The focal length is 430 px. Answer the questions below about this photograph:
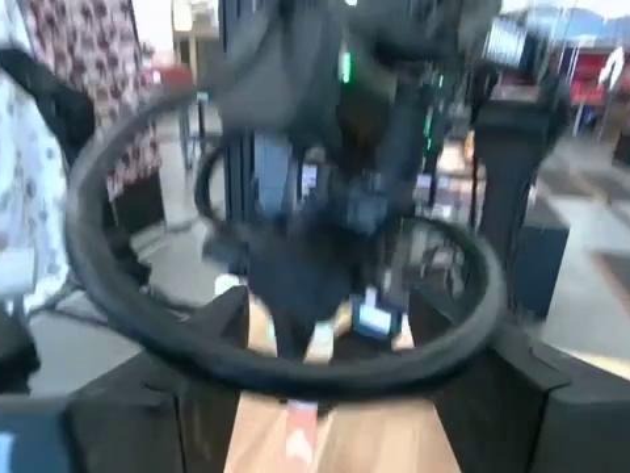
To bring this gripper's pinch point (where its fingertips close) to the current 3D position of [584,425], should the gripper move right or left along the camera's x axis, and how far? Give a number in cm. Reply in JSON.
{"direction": "right", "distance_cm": 2.8}

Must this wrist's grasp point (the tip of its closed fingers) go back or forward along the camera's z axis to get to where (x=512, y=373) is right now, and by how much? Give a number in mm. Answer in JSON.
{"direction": "back", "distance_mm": 43}

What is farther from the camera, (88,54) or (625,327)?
(88,54)

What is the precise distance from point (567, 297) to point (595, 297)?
0.542 feet

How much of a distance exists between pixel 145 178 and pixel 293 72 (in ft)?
10.686

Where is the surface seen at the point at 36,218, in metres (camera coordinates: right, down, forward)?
(-1.591, -0.101, 2.319)

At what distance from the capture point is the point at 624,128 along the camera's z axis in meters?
4.937

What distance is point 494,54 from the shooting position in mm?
317

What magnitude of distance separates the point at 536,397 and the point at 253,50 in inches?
6.81

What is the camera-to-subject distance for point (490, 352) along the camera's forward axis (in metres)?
0.077

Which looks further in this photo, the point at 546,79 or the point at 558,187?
the point at 558,187

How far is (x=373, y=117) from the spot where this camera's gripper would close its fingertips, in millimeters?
125

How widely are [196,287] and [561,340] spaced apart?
2.025m

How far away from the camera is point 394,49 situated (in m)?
0.210

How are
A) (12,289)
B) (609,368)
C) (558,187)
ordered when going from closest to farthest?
(609,368), (12,289), (558,187)

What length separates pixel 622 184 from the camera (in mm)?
4768

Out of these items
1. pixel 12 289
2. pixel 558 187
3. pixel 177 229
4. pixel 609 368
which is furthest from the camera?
pixel 558 187

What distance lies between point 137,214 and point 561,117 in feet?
10.156

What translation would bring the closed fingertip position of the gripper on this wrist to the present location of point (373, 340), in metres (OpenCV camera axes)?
(0.029, 0.043, 0.143)

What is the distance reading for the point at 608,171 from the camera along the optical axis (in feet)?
16.800

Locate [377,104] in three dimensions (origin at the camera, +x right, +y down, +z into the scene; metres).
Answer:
(0.029, -0.063, 0.203)

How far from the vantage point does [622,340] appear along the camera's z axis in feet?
7.013

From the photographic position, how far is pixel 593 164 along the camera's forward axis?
5255 millimetres

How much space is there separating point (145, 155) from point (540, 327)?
9.257 feet

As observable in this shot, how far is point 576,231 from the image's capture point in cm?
352.7

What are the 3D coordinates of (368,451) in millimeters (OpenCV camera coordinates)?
(65, 266, 527)
